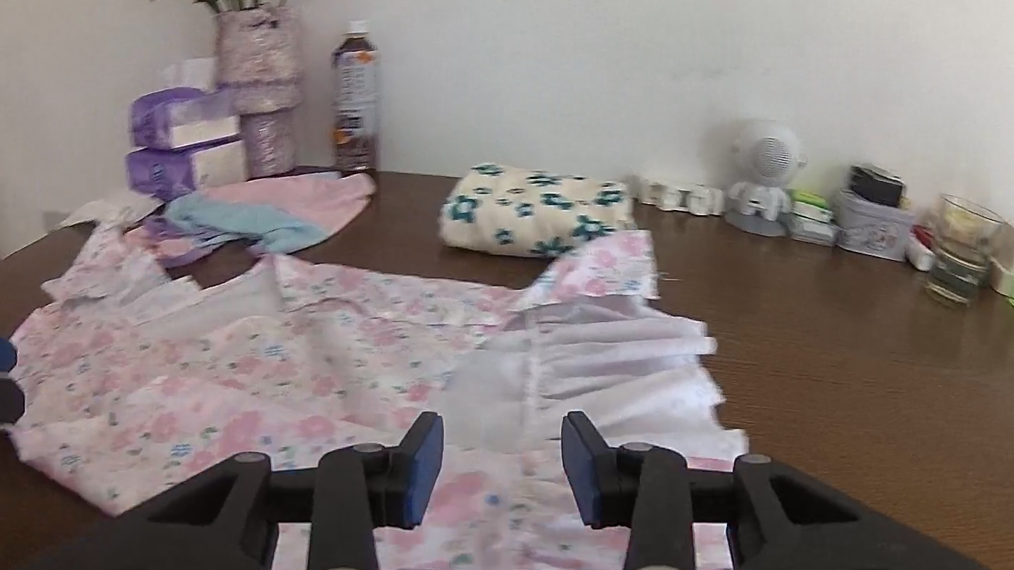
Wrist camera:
which direction does the bottle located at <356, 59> need to be dragged to reach the pink floral garment located at <135, 405>, right or left?
(a) left
(b) right
Answer: (a) left
The cream flower-print cloth located at <501, 209>: which way does the pink floral garment located at <135, 405> have to move to get there, right or left?
(a) right
(b) left
Answer: (a) right
Relative to where the bottle is, is the pink floral garment located at <135, 405> farther from the lens or closer to it?
(a) farther
(b) closer
Answer: (b) closer
Which way does the bottle have to go in the picture to reach the pink floral garment located at <135, 405>? Up or down?
(a) down
(b) up
Answer: (a) down
Starting from the pink floral garment located at <135, 405>, which way in the image do you go to reach the cream flower-print cloth located at <501, 209>: up or down?
(a) up
(b) down
Answer: (a) up
If someone dragged the cream flower-print cloth located at <501, 209> to the pink floral garment located at <135, 405>, would that drag bring the object closer to the camera or farther from it?
(a) closer
(b) farther
Answer: (a) closer
